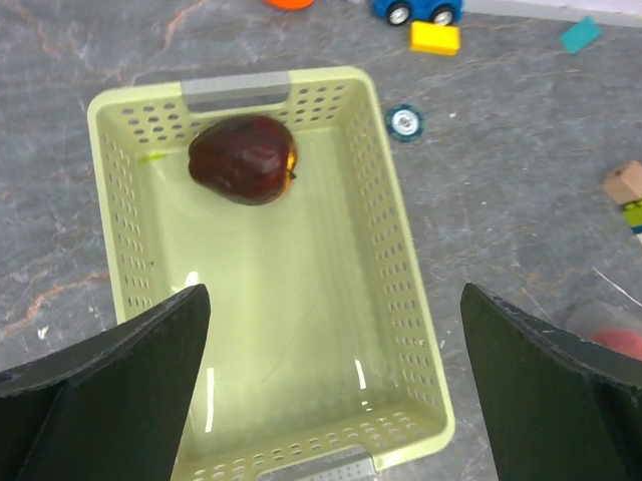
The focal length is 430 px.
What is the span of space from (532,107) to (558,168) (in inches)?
2.85

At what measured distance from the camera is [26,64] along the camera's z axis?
0.384m

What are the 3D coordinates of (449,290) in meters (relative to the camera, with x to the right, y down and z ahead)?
(0.123, 0.047, 0.409)

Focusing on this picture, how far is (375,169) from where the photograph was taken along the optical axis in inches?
13.86

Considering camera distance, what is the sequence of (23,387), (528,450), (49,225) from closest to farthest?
(23,387), (528,450), (49,225)

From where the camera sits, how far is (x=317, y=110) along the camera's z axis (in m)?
0.378

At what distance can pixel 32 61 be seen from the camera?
0.386 metres

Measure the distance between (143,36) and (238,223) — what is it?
197 millimetres

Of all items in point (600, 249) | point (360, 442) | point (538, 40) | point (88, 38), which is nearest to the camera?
point (360, 442)

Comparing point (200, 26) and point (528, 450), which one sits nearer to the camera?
point (528, 450)

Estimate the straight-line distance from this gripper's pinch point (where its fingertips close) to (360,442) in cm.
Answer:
21.6

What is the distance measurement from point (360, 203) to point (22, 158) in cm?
28.9

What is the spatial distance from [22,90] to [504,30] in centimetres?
47.9

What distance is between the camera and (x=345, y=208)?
40.3 centimetres

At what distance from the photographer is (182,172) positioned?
0.387m

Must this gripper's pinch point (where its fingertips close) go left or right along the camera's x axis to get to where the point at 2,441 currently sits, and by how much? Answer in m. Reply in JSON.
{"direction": "left", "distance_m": 0.048}

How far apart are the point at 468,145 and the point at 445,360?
216mm

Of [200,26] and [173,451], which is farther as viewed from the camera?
[200,26]

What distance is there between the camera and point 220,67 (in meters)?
0.411

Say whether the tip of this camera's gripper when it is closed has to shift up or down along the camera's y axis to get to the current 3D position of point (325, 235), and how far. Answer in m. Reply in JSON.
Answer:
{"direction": "up", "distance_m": 0.023}

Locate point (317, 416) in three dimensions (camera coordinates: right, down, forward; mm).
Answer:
(-3, 149, 367)

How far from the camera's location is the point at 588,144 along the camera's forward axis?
46.3cm

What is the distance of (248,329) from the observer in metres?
0.372

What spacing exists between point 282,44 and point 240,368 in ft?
1.004

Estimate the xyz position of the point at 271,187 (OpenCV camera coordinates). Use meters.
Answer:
(-0.038, -0.041, 0.340)

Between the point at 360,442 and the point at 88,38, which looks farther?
the point at 88,38

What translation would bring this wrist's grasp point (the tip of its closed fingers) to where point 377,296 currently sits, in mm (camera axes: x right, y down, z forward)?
(47, 31, 243)
